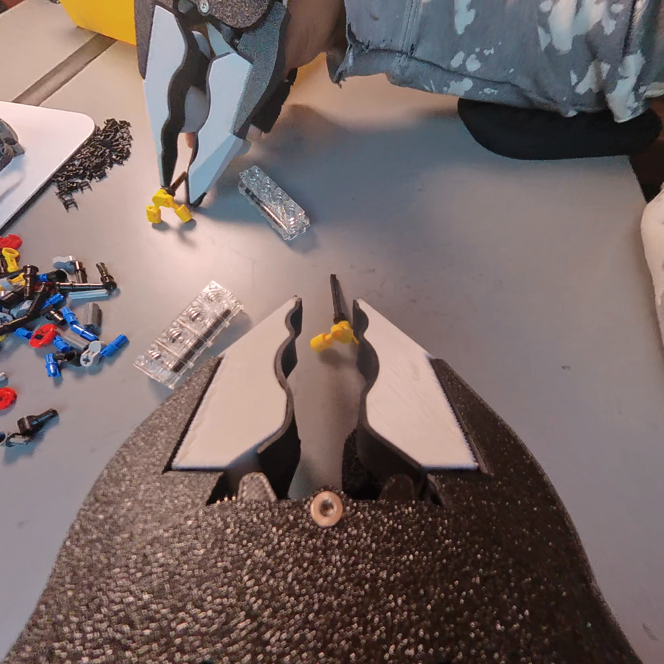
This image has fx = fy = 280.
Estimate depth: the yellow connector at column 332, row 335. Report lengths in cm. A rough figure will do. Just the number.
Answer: 16
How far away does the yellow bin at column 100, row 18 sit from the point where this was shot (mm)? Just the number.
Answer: 325
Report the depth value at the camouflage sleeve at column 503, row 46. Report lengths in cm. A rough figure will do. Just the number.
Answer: 22
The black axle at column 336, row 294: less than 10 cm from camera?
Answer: no
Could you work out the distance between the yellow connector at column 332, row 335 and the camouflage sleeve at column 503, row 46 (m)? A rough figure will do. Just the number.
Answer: 0.27
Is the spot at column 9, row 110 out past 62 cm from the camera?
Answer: no
